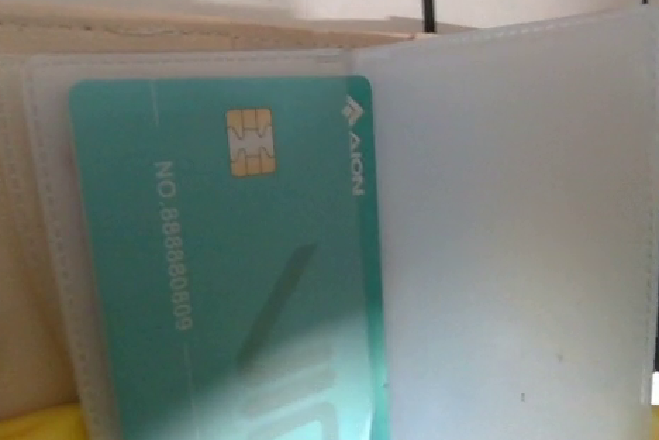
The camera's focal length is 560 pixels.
Which way do you tap the teal credit card at (228,309), right or left in this view, to open the gap between it and the frosted sleeve page at (517,267)?
[a] right
[b] left
Answer:
b
If the teal credit card at (228,309) stays put and the frosted sleeve page at (517,267) is nudged sideways toward it, is the frosted sleeve page at (517,267) nudged right or left?
[a] right
[b] left
Answer:
b
